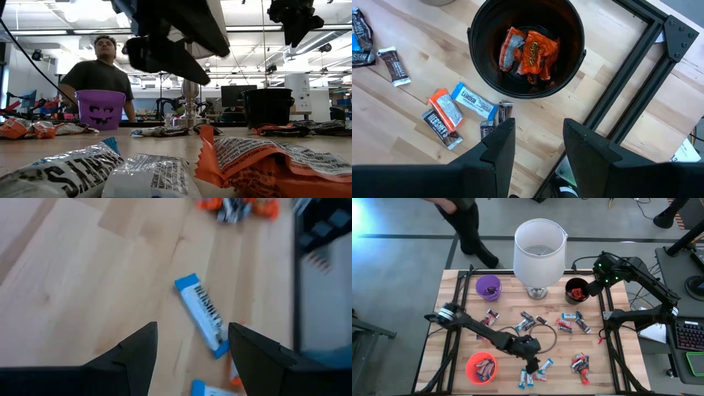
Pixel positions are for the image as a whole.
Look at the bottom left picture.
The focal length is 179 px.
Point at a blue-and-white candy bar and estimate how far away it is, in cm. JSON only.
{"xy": [202, 314], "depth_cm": 18.8}
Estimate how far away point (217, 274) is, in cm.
22.3
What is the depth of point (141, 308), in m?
0.181
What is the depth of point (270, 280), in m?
0.251
